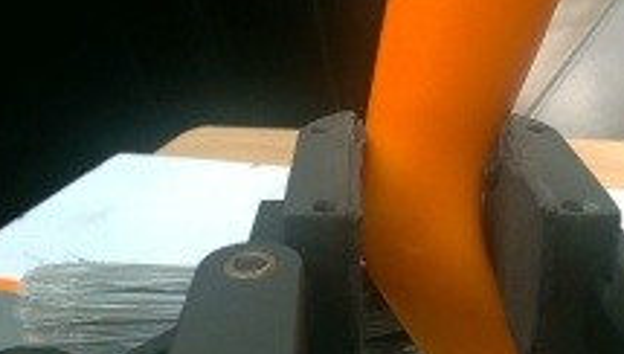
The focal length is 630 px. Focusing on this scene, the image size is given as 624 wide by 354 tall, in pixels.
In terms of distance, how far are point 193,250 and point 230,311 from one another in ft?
1.393

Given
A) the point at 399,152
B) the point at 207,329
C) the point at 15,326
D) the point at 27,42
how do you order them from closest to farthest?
1. the point at 207,329
2. the point at 399,152
3. the point at 15,326
4. the point at 27,42

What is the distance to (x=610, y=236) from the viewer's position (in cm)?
7.1

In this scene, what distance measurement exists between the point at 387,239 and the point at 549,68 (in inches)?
95.26

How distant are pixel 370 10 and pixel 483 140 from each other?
5.265 feet

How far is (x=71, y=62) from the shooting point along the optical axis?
1.428 m

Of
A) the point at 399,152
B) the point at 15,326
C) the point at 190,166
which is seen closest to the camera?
the point at 399,152

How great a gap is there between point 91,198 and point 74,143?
882 millimetres

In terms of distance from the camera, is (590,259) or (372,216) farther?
(372,216)

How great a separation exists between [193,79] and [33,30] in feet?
1.270

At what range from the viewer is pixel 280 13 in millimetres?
1569

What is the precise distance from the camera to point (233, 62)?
1587 millimetres

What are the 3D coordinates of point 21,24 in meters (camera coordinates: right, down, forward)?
(-0.578, -0.306, 1.326)

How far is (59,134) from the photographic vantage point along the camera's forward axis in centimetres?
141.4

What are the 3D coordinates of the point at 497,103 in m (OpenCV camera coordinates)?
(0.026, -0.010, 0.085)

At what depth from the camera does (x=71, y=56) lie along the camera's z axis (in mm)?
1427

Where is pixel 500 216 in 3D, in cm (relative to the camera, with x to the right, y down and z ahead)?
(2.7, 0.6, 8.9)

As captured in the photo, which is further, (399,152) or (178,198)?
(178,198)

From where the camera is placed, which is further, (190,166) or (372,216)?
(190,166)

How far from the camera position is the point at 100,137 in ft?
4.915

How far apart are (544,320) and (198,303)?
0.042 meters

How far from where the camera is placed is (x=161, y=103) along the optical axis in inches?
64.60

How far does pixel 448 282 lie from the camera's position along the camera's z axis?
0.304ft
